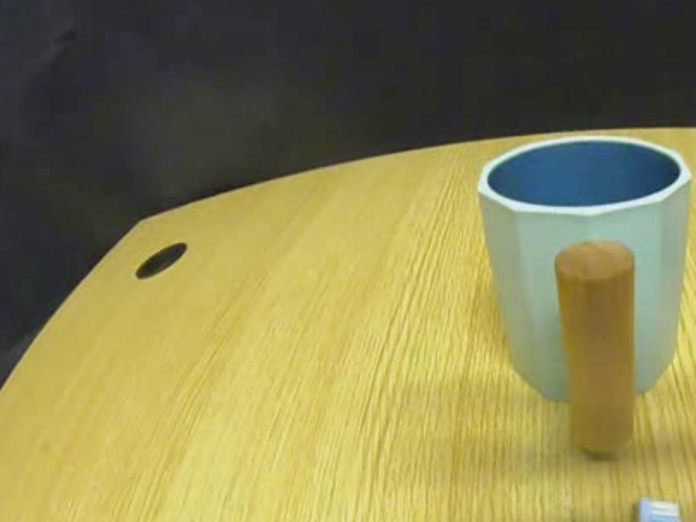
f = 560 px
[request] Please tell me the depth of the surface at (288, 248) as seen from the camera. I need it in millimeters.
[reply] approx. 418 mm
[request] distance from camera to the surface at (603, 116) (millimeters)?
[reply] approx. 454 mm
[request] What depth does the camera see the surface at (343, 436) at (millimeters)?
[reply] approx. 231 mm
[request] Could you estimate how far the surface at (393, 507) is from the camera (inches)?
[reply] approx. 7.4 in
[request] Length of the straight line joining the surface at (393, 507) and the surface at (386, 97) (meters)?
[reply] approx. 0.421 m
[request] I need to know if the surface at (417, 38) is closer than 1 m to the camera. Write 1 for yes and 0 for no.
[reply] 1
